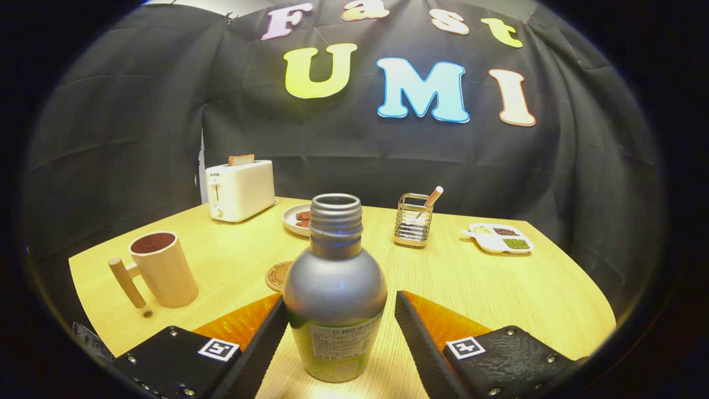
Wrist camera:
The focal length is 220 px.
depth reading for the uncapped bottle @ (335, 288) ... 9.4 cm
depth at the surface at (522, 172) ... 61.4 cm
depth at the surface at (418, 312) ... 11.0 cm
